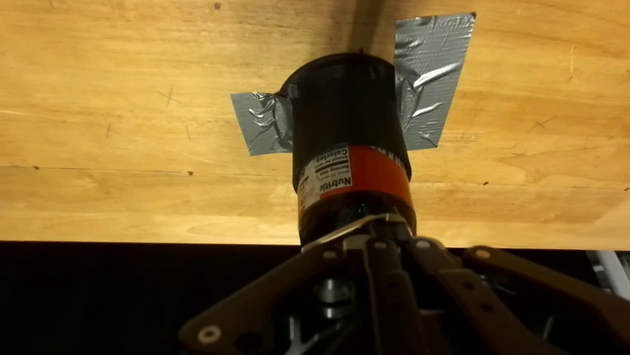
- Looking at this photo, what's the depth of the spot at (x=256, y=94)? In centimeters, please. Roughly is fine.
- 26cm
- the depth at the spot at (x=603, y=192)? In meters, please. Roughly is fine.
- 0.38m
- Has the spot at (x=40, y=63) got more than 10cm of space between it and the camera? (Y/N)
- Y
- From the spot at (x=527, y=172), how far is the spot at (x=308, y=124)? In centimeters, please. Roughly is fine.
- 24cm
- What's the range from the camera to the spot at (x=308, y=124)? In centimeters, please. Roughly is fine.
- 23cm
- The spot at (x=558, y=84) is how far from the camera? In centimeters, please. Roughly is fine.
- 26cm
